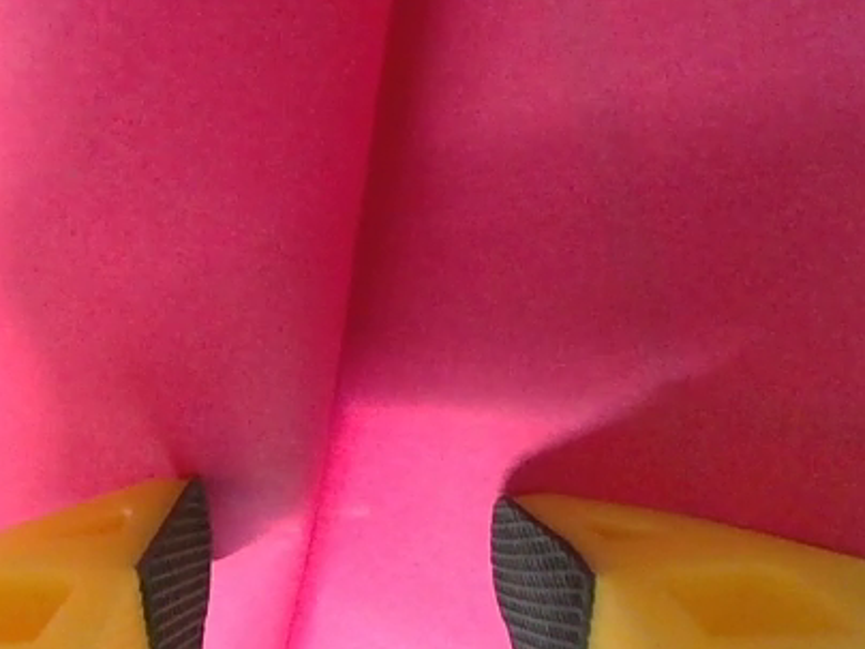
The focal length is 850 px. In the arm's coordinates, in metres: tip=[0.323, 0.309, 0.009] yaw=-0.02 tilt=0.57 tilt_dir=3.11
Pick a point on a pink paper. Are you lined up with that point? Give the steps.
Pink paper: at (615, 221)
Where the gripper would land: (387, 493)
Offset right in the picture ≈ 0.021 m
Offset up in the picture ≈ 0.040 m
Picture right, in the arm's axes = (cos(yaw), sin(yaw)) = (cos(-0.02), sin(-0.02)) = (1.000, -0.020)
Picture up, in the arm's axes = (-sin(yaw), cos(yaw)) = (0.020, 1.000)
Move = offset right × picture right + offset up × picture up = 0.021 × (1.000, -0.020) + 0.040 × (0.020, 1.000) = (0.022, 0.040) m
Goal = tip + move = (0.323, 0.309) + (0.022, 0.040) = (0.345, 0.349) m
Length of the move = √(0.022² + 0.040²) = 0.046 m
Lined up (within 0.02 m)? 0.046 ≥ 0.02, so no
